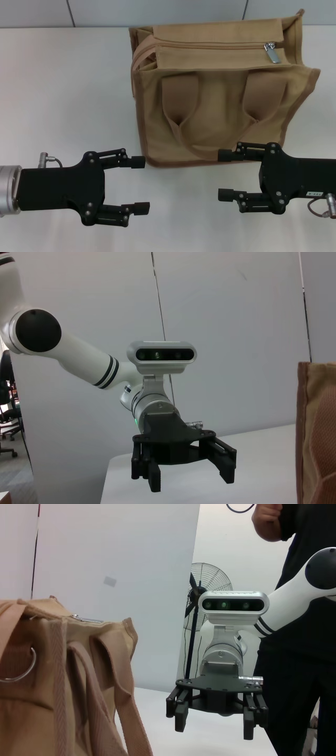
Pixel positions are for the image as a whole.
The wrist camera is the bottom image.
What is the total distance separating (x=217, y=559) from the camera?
2.406m

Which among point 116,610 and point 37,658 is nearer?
point 37,658

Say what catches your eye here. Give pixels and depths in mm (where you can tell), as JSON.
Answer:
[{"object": "person", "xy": [299, 635], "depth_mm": 929}, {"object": "fan", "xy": [210, 582], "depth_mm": 2484}, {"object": "bag", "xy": [53, 687]}]

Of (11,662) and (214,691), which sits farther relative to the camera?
(214,691)

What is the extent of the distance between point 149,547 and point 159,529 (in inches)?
1.98

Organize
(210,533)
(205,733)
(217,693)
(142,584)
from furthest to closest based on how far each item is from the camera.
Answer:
(210,533)
(142,584)
(205,733)
(217,693)

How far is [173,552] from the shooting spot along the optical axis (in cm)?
79.9

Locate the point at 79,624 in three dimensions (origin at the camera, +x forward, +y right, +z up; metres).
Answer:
(0.243, -0.064, 0.005)

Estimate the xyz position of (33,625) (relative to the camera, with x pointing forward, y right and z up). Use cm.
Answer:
(22.5, -9.2, 0.4)

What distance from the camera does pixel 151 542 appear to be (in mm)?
799

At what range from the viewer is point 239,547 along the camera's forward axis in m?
2.375

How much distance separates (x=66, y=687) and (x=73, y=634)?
41 millimetres

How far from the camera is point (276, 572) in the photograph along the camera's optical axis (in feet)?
7.858

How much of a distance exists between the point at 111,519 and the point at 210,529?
5.595 feet

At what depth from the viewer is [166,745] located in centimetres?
56.0

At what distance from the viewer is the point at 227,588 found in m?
2.469

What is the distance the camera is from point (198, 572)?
2487mm

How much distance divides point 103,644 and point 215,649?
0.258 metres
